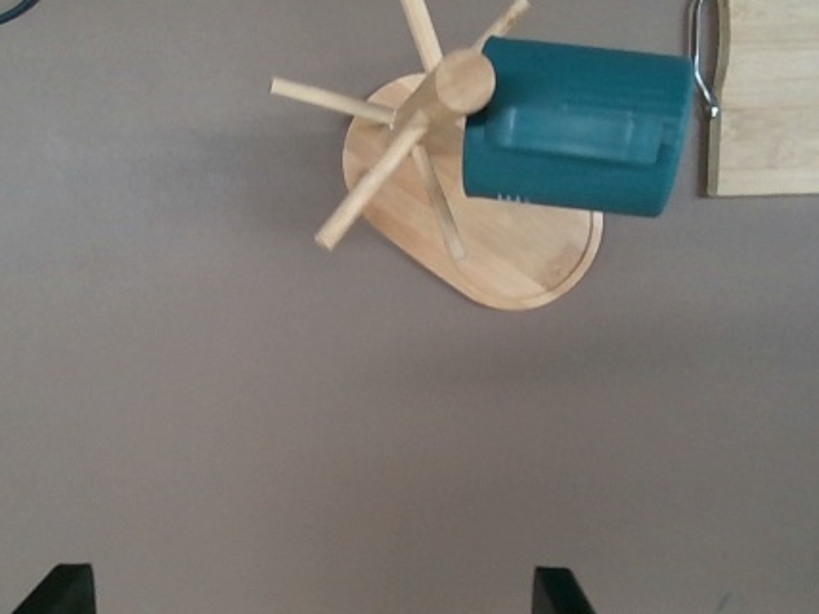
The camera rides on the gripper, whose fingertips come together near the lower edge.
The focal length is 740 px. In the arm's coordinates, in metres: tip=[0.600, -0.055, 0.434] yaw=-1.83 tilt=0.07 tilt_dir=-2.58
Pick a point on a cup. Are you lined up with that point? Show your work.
Cup: pixel (575, 132)
Where the gripper would land: (321, 337)
Gap right in the image ≈ 0.113 m
Gap up in the image ≈ 0.124 m
Image right, in the arm's axes = (cos(yaw), sin(yaw)) = (cos(-1.83), sin(-1.83)) = (-0.256, -0.967)
Image up, in the arm's axes = (-sin(yaw), cos(yaw)) = (0.967, -0.256)
Move = gap right × image right + gap up × image up = 0.113 × (-0.256, -0.967) + 0.124 × (0.967, -0.256) = (0.091, -0.141) m
Target = tip + move = (0.600, -0.055) + (0.091, -0.141) = (0.691, -0.196) m
Distance to move = √(0.091² + (-0.141)²) = 0.168 m
Lined up (within 0.02 m)? 0.168 ≥ 0.02, so no
